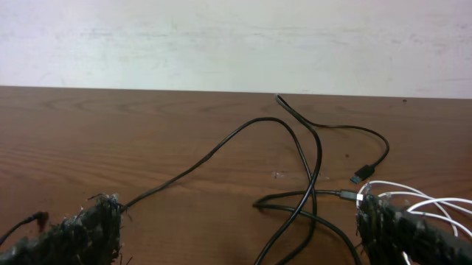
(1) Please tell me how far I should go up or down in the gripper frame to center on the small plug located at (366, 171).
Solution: Down: 12.8cm.
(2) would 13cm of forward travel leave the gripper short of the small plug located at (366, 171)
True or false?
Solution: True.
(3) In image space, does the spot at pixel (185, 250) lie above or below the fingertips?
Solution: Below.
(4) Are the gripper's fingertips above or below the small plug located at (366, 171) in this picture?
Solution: Below.
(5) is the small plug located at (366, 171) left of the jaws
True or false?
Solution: False.
